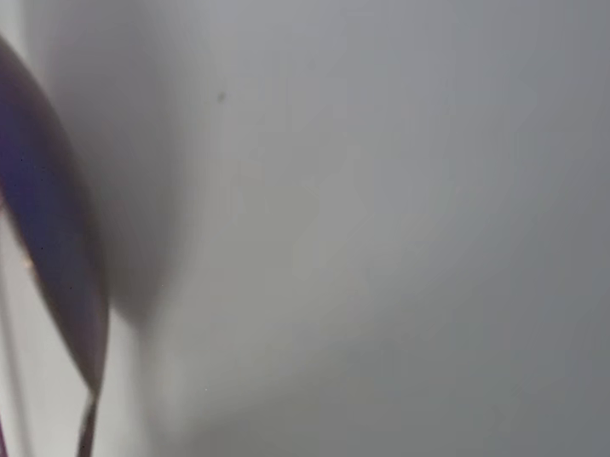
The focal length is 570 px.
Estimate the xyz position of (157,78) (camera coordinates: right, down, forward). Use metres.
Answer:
(-0.018, -0.017, 0.069)

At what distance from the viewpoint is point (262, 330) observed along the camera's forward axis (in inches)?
2.81

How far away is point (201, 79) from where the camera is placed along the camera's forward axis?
66 mm

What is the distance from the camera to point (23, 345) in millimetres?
106

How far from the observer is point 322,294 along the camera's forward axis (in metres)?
0.066

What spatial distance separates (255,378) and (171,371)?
0.050 feet

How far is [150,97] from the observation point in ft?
0.231

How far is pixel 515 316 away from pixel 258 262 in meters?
0.025

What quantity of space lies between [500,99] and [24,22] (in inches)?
2.50

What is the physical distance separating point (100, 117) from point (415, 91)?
41 mm

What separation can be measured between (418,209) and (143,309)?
0.041 metres

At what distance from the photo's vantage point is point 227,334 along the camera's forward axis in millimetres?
75

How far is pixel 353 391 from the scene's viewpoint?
68 millimetres

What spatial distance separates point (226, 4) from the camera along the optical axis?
0.205 ft

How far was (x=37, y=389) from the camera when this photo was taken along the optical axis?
0.353 feet

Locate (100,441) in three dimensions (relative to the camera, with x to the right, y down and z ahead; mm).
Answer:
(-36, 36, 97)

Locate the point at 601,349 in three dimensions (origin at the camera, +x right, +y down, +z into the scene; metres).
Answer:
(0.022, 0.009, 0.056)
